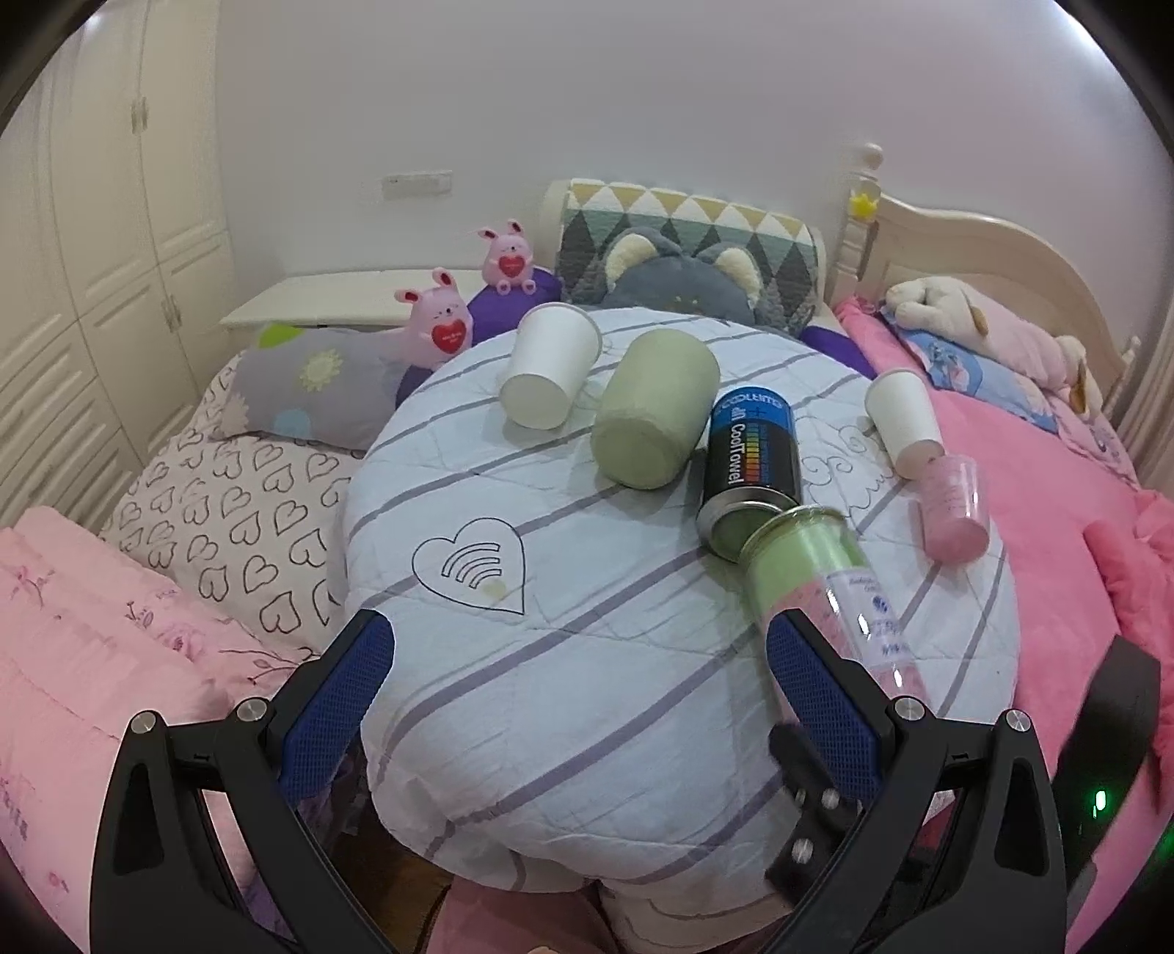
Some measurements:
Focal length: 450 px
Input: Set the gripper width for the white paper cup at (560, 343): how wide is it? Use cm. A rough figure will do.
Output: approx. 6cm
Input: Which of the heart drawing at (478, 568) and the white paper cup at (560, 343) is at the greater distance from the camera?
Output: the white paper cup
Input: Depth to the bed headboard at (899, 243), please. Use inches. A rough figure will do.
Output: approx. 36in
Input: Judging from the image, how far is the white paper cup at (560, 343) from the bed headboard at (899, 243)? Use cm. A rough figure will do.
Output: approx. 124cm
